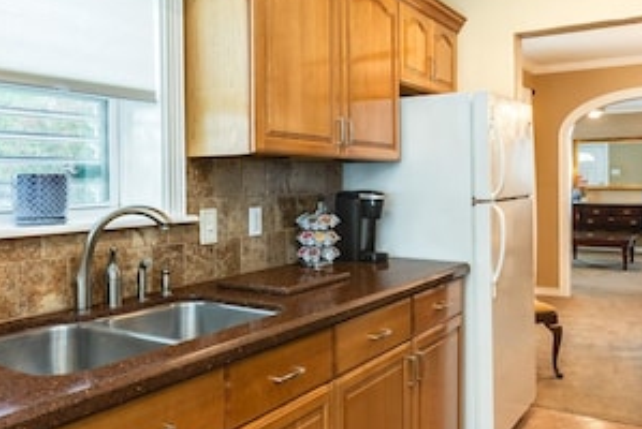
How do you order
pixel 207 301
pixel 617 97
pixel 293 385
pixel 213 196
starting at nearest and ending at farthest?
1. pixel 293 385
2. pixel 207 301
3. pixel 213 196
4. pixel 617 97

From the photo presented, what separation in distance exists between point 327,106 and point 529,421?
6.78 feet

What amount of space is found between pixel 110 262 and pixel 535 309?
2622mm

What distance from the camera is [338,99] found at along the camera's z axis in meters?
2.53

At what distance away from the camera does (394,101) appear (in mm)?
2907

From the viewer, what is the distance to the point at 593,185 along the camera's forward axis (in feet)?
36.4

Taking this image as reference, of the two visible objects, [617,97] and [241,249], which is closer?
[241,249]

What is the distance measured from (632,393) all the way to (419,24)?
251 centimetres

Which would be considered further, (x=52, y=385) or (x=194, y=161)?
(x=194, y=161)

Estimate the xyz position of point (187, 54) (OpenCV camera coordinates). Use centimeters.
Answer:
(-48, -58, 225)

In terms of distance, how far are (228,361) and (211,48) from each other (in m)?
1.21

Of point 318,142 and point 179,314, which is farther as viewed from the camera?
point 318,142

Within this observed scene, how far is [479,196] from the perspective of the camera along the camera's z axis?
2.77 metres

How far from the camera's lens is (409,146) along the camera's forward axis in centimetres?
296

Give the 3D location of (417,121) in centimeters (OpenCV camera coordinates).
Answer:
(46, -45, 294)

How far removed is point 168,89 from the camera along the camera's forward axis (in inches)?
87.2

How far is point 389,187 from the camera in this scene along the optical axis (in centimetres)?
302

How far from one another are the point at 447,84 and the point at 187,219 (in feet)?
6.24

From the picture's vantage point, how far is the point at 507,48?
11.4 feet

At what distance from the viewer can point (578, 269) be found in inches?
356

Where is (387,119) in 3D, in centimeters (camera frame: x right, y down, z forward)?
(31, -44, 285)

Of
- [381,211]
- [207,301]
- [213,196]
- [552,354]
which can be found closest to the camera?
[207,301]

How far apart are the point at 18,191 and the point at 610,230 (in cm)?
945
